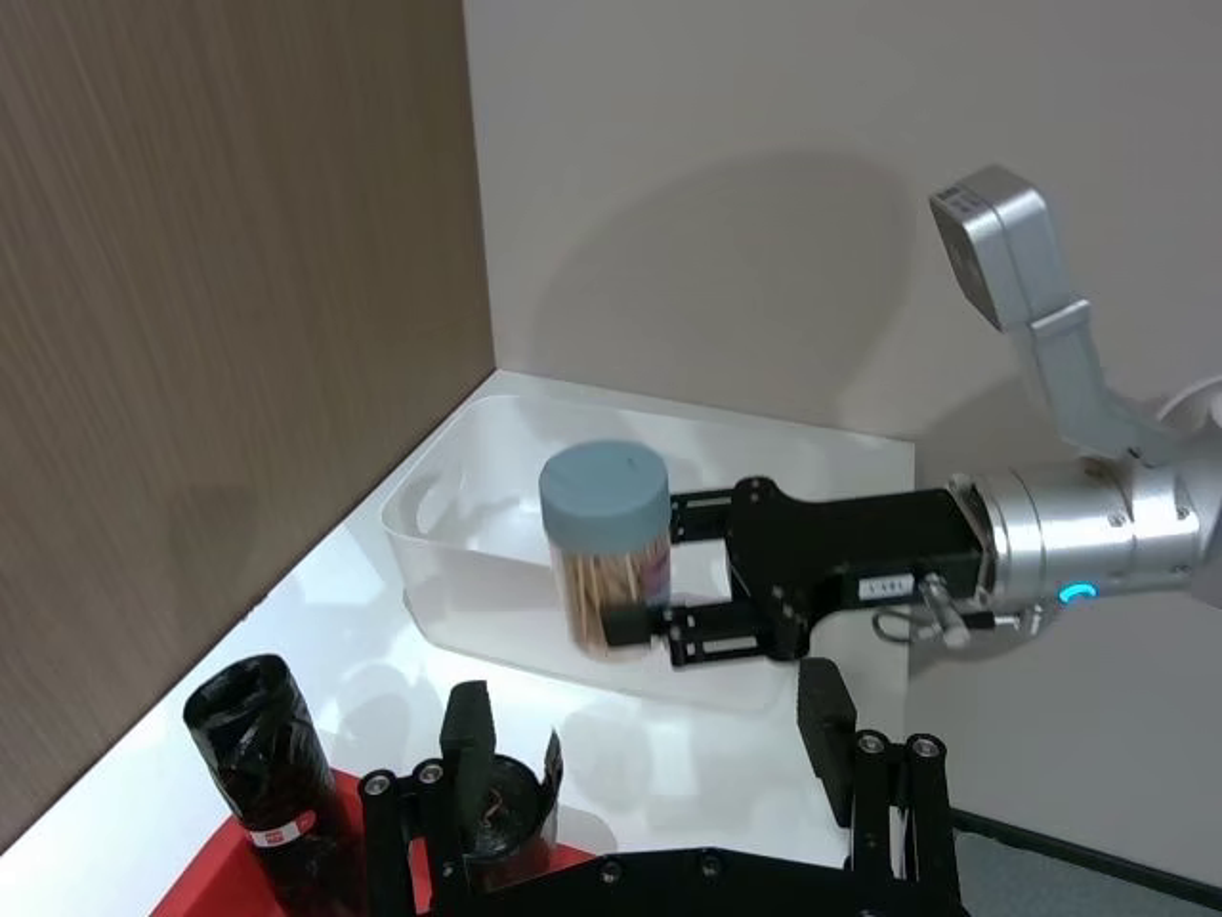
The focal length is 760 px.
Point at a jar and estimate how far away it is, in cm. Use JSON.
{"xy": [604, 491], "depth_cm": 28.3}
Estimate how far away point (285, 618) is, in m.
0.600
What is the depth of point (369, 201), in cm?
64.2
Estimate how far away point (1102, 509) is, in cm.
28.1
